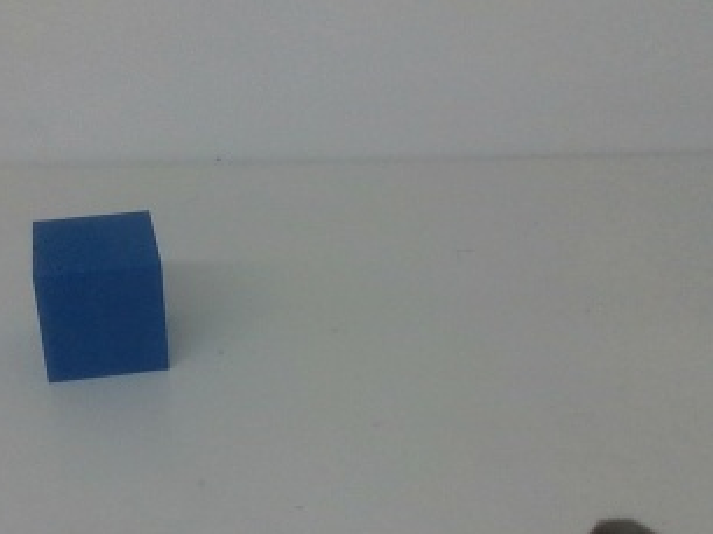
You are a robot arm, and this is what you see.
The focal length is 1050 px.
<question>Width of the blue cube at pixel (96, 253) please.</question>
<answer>roughly 2.0 inches</answer>
